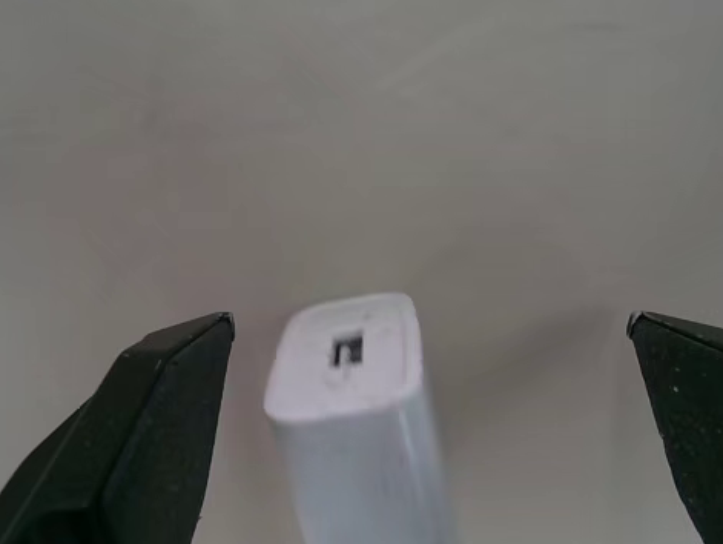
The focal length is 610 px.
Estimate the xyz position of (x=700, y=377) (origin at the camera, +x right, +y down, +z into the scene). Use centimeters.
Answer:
(4.7, 1.4, 8.1)

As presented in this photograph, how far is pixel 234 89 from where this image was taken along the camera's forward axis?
0.099 metres

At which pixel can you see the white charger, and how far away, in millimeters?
(363,455), 84 millimeters

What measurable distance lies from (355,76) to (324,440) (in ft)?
0.187

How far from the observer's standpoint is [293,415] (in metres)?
0.084

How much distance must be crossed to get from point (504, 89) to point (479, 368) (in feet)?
0.165

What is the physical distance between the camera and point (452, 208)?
10.5cm

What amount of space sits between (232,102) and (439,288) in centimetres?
4.8

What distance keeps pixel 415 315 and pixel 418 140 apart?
1.16 inches

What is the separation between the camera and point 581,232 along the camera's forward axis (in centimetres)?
10.6

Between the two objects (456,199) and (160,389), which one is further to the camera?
(456,199)

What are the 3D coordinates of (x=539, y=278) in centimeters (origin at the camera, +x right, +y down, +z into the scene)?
(3.2, 0.1, 10.8)

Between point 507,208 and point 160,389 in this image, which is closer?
point 160,389

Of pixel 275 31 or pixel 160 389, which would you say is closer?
pixel 160 389

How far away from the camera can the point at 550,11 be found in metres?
0.095

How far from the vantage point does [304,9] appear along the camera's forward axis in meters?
0.095

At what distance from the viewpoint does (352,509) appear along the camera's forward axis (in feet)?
0.286

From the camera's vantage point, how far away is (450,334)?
0.113m
